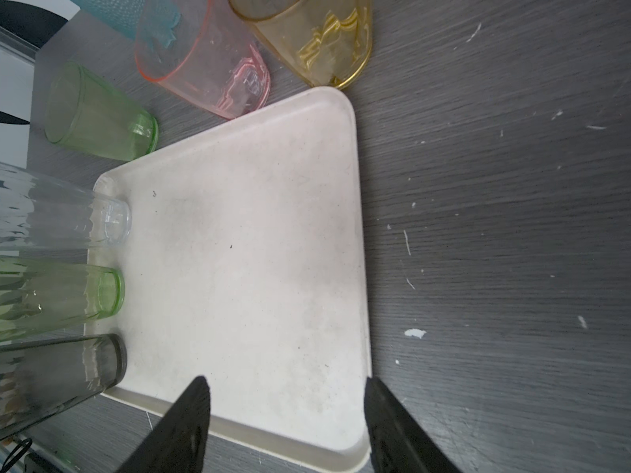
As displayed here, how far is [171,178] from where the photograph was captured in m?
0.295

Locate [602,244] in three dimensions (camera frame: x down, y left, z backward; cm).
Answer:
(0.4, -14.8, -15.2)

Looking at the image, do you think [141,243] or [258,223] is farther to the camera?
[141,243]

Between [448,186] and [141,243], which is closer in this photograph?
[448,186]

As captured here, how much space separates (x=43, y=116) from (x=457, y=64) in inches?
28.52

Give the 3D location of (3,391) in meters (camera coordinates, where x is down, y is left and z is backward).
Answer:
(0.122, 0.262, -0.198)

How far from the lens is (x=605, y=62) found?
0.159 metres

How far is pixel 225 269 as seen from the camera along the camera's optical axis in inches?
9.83

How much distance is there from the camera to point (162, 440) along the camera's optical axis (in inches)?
2.39

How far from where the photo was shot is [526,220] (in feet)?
0.545

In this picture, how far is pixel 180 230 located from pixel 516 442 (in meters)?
0.310

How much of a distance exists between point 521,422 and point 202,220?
0.281 metres

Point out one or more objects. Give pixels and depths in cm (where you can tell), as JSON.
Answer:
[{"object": "tall smoke-grey tumbler", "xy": [19, 385], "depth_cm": 20.8}, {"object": "tall green tumbler", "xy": [27, 298], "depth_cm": 22.3}, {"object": "tall clear ribbed tumbler", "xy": [36, 208]}]

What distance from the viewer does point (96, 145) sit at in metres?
0.266

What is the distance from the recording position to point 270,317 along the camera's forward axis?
0.226 metres

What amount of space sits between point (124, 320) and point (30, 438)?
306 mm

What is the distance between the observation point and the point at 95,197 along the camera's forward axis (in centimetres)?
28.7
